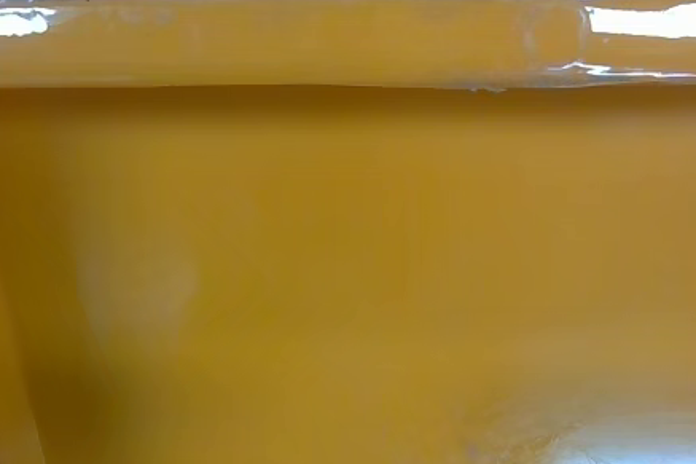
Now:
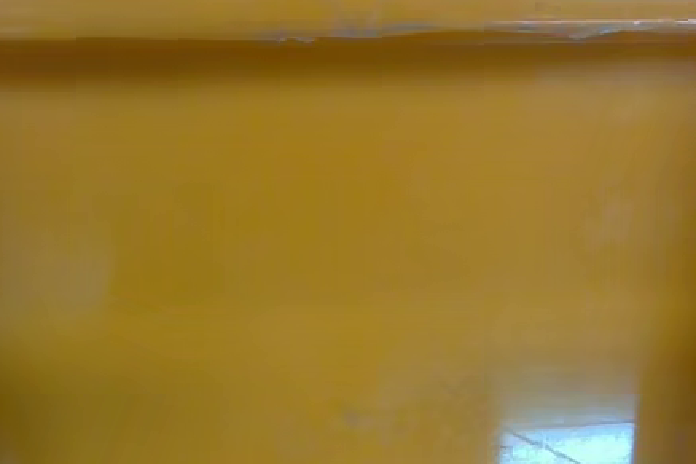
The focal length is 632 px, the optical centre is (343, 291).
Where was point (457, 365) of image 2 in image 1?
[578, 405]
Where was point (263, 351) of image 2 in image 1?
[387, 382]
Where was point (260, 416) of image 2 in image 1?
[377, 446]
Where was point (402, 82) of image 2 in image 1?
[548, 125]
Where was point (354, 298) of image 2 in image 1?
[481, 334]
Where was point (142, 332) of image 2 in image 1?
[271, 358]
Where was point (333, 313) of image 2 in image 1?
[460, 348]
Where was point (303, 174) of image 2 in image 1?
[443, 211]
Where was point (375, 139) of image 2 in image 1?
[516, 180]
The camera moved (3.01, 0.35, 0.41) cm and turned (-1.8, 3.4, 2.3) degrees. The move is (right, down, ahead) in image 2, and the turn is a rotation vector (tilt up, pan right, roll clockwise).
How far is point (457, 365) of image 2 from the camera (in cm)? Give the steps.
In image 1: (578, 405)
Lens distortion: small
With the camera's turn undone = (578, 405) rotated by (1.8, -3.4, -2.3) degrees = (539, 374)
Shift in x = 539 - 457 = 82 px
Pixels from centre = 539 - 343 = 196 px
Depth = (focal length * move right - pixels from centre * move ahead) / shift = (632 * 3.01 - 196 * 0.41) / 82 = (1902.32 - 80.36) / 82 = 1821.96 / 82 = 22.2 cm
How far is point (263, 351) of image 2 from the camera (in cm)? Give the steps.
In image 1: (387, 382)
Lens distortion: small
With the camera's turn undone = (387, 382) rotated by (1.8, -3.4, -2.3) degrees = (353, 361)
Shift in x = 353 - 263 = 90 px
Pixels from centre = 353 - 343 = 10 px
Depth = (focal length * move right - pixels from centre * move ahead) / shift = (632 * 3.01 - 10 * 0.41) / 90 = (1902.32 - 4.1) / 90 = 1898.22 / 90 = 21.1 cm
